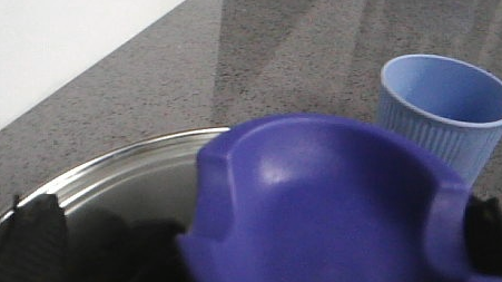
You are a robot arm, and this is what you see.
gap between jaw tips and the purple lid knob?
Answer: ~18 mm
